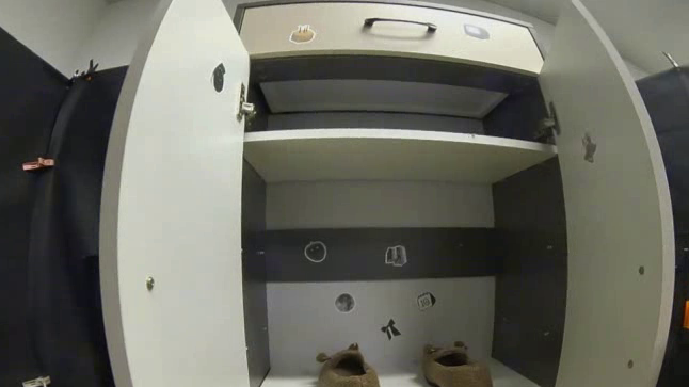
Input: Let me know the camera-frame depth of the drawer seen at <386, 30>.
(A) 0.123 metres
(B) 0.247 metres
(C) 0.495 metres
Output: (C) 0.495 metres
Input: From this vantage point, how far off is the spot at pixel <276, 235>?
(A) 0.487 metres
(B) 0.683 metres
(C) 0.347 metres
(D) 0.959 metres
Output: (B) 0.683 metres
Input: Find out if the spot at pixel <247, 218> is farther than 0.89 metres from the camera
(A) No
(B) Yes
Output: (A) No
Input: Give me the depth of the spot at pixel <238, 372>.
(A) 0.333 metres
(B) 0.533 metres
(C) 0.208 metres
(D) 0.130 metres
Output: (A) 0.333 metres
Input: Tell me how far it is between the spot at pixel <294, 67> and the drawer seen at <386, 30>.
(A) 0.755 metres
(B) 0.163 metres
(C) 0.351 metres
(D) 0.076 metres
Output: (B) 0.163 metres
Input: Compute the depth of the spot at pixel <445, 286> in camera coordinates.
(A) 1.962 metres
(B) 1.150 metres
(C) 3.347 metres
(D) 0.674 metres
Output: (D) 0.674 metres
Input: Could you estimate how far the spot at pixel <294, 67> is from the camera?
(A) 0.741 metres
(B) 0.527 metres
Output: (B) 0.527 metres
